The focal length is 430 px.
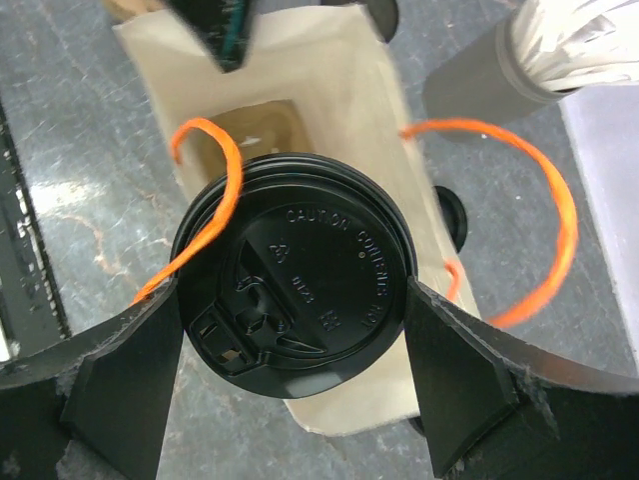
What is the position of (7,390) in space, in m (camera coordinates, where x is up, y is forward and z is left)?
(-0.020, 0.055, 0.041)

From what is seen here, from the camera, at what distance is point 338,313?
5.75 inches

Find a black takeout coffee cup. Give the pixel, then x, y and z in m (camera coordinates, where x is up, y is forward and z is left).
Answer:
(298, 264), at (-0.008, 0.140, 0.007)

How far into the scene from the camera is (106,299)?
0.425m

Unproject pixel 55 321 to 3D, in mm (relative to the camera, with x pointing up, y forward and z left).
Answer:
(-80, 408, 258)

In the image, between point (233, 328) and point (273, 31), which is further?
point (273, 31)

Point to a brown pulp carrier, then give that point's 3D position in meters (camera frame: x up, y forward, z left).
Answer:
[263, 125], at (0.066, 0.250, 0.033)

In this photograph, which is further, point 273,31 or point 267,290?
point 273,31

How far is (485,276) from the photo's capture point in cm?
58.2

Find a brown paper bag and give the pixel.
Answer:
(347, 100)

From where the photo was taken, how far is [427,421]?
120mm

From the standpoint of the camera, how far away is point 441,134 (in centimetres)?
57.6

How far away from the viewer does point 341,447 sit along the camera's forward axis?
495 mm

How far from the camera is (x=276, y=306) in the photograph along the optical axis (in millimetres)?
143

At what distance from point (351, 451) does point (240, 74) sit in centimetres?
43.8

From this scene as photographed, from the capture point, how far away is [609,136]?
63.3 centimetres

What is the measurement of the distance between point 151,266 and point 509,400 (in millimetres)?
422

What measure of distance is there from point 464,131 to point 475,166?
5.1 centimetres

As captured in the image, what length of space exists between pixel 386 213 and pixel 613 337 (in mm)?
671

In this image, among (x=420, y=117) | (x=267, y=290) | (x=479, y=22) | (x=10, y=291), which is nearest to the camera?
(x=267, y=290)
